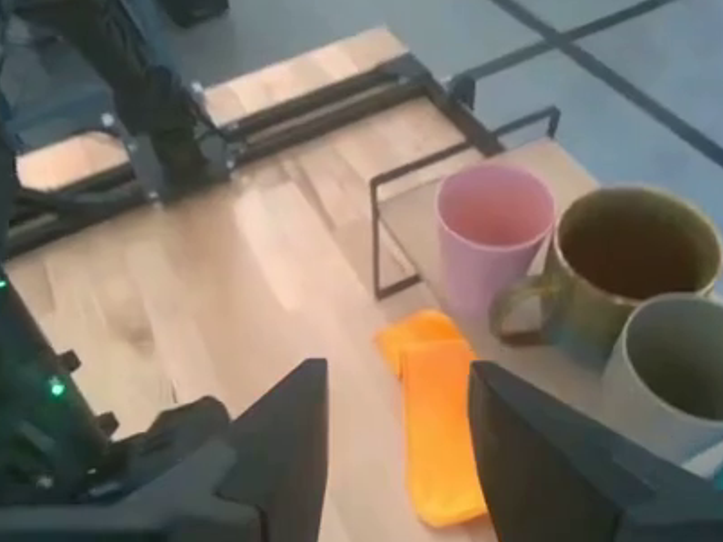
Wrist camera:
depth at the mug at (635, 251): 42.0 cm
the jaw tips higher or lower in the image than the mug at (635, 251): lower
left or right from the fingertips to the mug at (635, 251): right
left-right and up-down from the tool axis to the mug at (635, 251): 19.1 cm right, 6.3 cm down
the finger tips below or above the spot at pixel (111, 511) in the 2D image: above
